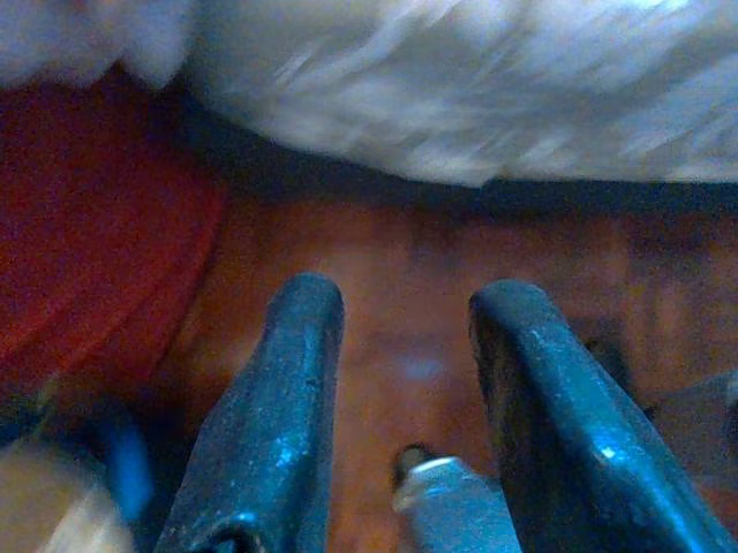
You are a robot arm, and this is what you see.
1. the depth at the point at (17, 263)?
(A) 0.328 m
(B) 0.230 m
A
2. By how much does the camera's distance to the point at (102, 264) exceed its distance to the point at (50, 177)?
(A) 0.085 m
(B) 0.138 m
A
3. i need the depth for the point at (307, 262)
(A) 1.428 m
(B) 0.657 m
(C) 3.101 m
B
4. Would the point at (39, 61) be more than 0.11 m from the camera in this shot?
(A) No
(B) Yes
B
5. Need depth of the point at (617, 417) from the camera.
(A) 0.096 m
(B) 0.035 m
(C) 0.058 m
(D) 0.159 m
C
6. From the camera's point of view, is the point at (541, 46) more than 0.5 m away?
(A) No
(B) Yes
A
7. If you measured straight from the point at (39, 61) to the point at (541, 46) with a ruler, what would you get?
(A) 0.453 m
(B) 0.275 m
B
